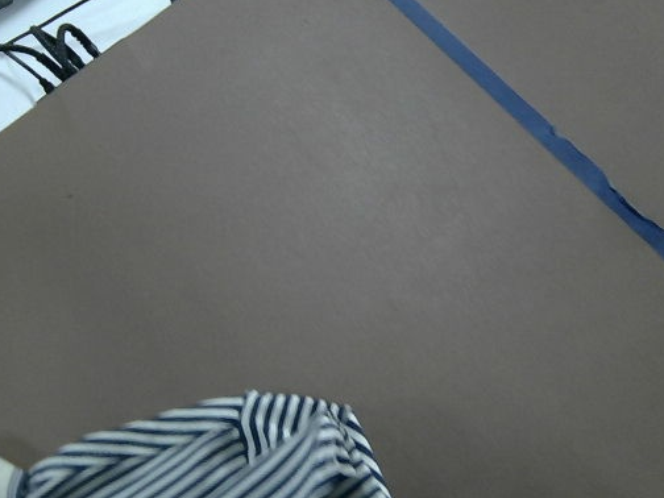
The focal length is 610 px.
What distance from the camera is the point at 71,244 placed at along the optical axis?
1.099ft

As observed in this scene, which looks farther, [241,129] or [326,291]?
[241,129]

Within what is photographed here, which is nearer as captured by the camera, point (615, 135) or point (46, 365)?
point (615, 135)

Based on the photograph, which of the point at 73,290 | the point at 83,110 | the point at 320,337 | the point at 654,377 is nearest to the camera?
the point at 654,377

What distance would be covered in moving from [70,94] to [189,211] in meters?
0.127

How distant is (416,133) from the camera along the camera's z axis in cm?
30.7

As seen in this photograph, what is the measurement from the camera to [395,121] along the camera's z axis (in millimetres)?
313

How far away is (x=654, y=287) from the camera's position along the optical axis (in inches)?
9.94

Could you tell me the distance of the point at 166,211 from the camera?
0.328 meters

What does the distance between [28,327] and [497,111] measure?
266 millimetres

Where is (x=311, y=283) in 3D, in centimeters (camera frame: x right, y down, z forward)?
(-1.0, 1.7, 29.1)

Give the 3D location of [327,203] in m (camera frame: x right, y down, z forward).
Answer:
(-0.002, -0.023, 0.305)

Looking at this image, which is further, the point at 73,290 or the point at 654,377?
the point at 73,290

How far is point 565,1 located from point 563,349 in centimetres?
18.0

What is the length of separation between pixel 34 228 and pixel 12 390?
92mm

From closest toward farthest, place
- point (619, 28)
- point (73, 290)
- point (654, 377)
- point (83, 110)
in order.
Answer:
point (654, 377), point (619, 28), point (73, 290), point (83, 110)

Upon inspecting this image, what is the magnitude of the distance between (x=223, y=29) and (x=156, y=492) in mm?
259

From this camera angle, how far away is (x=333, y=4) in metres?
0.352

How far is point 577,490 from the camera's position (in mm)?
231

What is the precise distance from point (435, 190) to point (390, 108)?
0.054 m

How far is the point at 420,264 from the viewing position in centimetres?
28.1

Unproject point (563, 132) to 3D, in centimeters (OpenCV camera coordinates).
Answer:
(10.8, -5.4, 28.8)

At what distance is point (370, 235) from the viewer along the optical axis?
0.293 m
